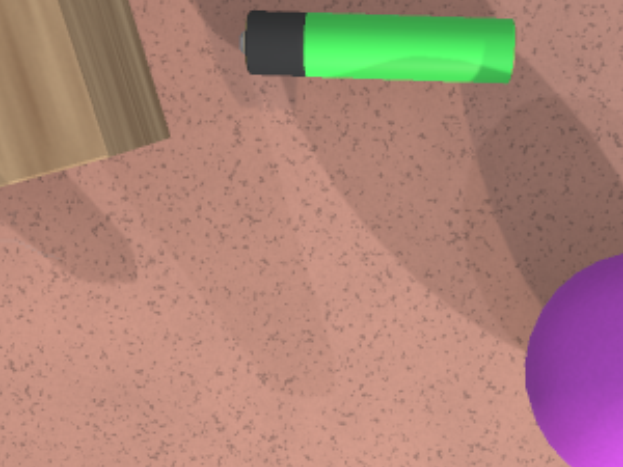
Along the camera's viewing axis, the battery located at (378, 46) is 148 millimetres out.
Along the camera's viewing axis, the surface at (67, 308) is 173 millimetres out.
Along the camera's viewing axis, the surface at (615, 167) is 158 millimetres out.
